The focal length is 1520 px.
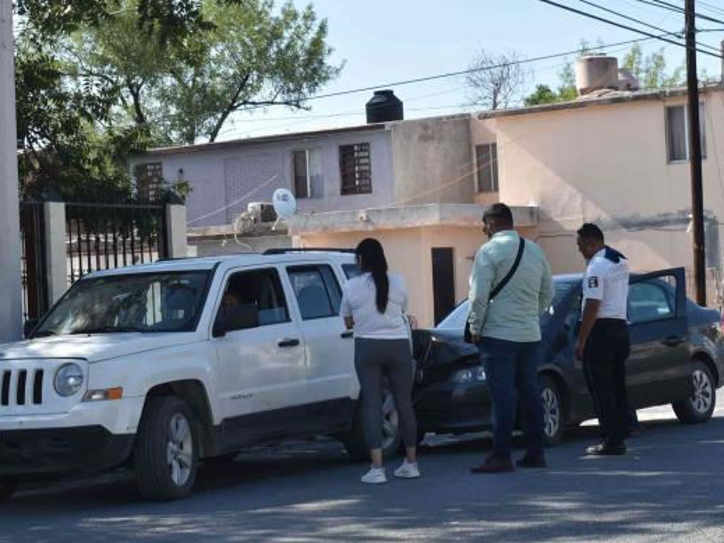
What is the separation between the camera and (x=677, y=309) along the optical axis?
15.1 metres

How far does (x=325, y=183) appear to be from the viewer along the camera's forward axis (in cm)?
4224

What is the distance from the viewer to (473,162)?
41672mm

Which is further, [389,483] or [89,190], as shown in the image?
[89,190]

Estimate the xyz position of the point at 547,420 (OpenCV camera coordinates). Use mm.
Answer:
(1644, 1323, 13410)

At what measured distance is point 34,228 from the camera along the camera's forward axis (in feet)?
51.8

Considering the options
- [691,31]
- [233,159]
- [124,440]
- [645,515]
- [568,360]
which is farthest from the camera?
[233,159]

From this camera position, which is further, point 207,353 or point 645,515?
point 207,353

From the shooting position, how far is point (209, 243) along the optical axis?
3798 cm

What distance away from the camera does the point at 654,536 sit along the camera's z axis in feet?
27.1

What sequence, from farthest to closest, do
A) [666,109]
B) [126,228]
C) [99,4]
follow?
[666,109]
[99,4]
[126,228]

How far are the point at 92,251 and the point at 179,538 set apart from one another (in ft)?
25.5

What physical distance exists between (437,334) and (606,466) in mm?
2798

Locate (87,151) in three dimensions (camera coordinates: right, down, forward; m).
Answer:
(-3.91, -1.71, 21.67)

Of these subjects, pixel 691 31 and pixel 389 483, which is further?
pixel 691 31

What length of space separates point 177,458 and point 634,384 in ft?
16.8

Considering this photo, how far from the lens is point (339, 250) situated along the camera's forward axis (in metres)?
13.8

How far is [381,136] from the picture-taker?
4134 cm

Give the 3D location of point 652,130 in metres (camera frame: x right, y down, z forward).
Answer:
(6.95, -3.37, 36.20)

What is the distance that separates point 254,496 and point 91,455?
131 centimetres

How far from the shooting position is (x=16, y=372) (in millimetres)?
10795

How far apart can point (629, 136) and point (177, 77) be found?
20.8 metres

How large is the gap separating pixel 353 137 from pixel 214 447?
30799 mm
